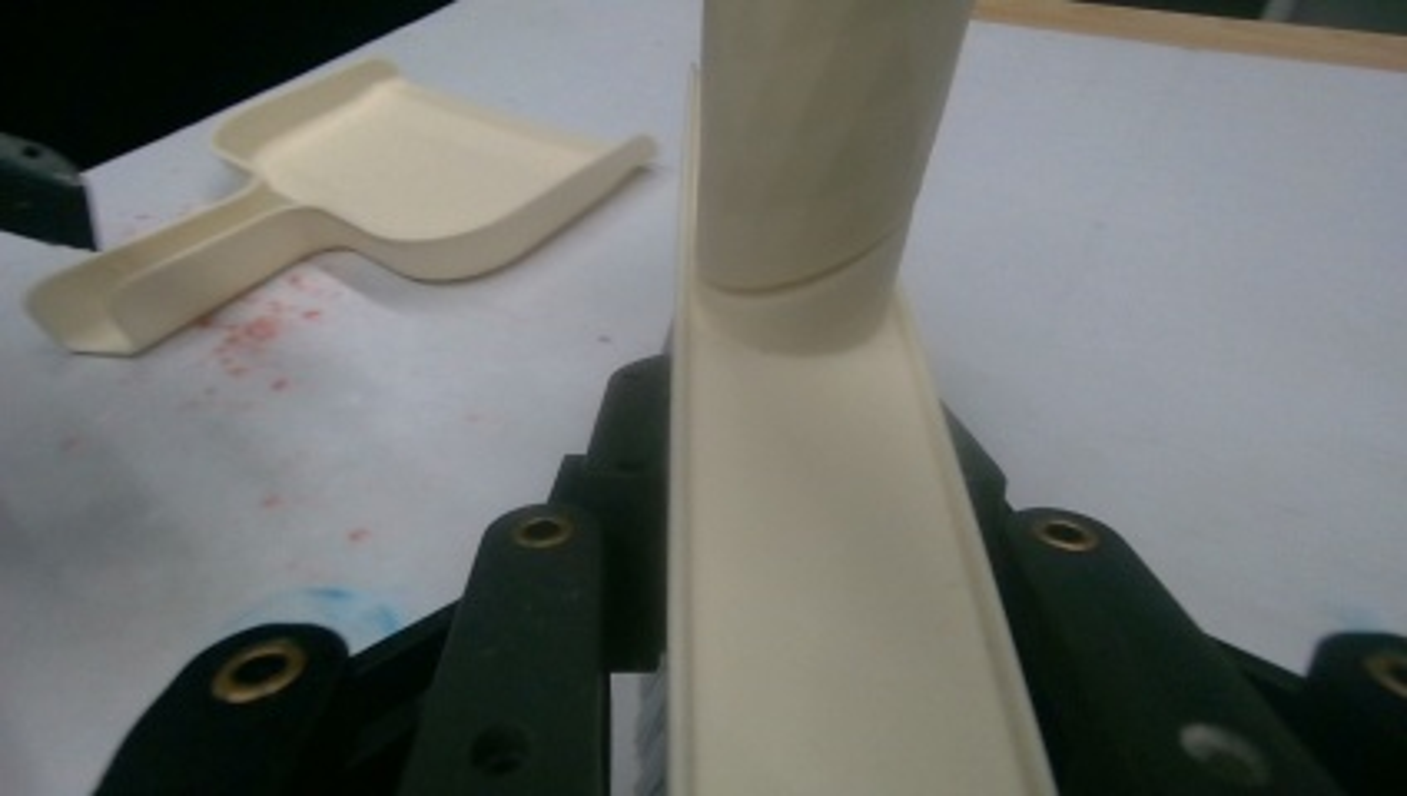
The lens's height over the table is 5 in.
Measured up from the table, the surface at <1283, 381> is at 0 in.
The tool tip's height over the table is 2 in.
